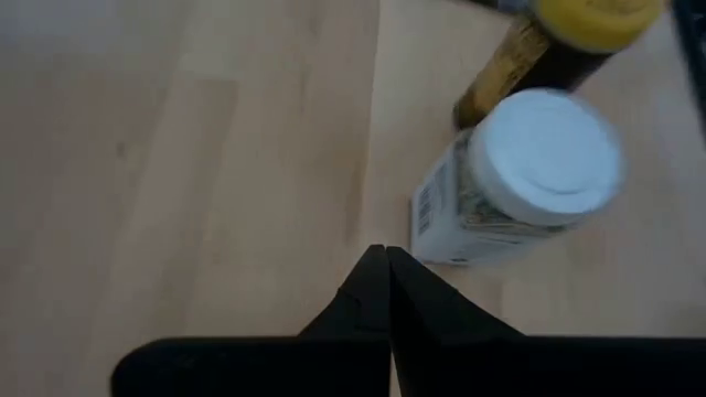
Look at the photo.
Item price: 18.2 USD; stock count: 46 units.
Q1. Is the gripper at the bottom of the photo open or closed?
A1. The gripper appears to be closed, as the tips of its fingers meet.

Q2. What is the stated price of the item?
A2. The stated price of the item is 18.2 USD.

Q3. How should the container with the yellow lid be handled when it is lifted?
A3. It should be grasped firmly but gently around its sides and kept upright.

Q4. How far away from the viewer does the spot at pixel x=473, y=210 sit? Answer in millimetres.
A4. About 131 millimetres.

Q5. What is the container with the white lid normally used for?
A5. Storing dried herbs or seasoning

